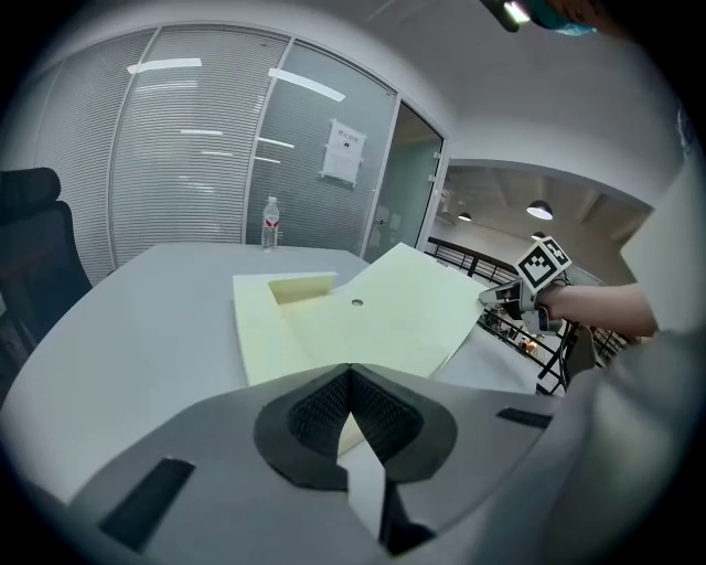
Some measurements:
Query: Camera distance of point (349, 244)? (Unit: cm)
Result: About 156.6 centimetres
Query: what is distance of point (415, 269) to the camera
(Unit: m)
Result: About 0.445 metres
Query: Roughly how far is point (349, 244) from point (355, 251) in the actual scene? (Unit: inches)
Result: About 4.3 inches
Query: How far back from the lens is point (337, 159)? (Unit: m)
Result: About 1.141 metres
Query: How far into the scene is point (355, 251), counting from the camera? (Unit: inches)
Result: About 64.5 inches
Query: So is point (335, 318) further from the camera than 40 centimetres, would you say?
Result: No
